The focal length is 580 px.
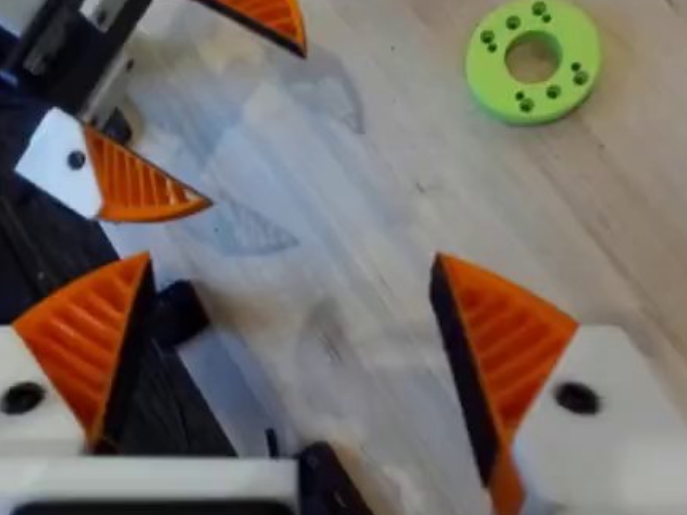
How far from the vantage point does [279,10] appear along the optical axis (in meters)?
0.295

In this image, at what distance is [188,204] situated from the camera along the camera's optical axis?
29.0 centimetres

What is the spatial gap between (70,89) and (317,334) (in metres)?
0.252

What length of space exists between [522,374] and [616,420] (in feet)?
0.072

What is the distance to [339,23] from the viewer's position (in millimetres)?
457

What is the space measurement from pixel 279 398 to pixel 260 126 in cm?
21.9

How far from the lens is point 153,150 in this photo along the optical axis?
48.0cm

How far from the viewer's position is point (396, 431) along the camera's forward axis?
1.468ft

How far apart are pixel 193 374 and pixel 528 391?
1.260 ft

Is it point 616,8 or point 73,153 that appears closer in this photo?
point 73,153

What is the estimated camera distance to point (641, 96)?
16.74 inches

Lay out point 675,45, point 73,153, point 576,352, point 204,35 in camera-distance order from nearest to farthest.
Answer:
point 576,352 < point 73,153 < point 675,45 < point 204,35

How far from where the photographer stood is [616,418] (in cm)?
12.0

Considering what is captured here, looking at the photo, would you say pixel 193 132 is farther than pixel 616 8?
Yes

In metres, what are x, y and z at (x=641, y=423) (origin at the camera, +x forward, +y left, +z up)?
(0.119, -0.057, -0.032)

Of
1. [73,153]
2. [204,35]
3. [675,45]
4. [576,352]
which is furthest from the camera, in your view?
[204,35]

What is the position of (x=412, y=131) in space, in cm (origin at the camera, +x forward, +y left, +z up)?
(44.8, -5.2, 9.6)

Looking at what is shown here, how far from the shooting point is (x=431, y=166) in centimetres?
44.5

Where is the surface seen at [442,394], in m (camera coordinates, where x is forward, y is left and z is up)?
(0.443, -0.072, -0.102)

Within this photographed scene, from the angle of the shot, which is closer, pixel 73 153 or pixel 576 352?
pixel 576 352

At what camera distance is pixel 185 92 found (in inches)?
18.74

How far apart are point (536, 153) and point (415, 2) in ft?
0.482
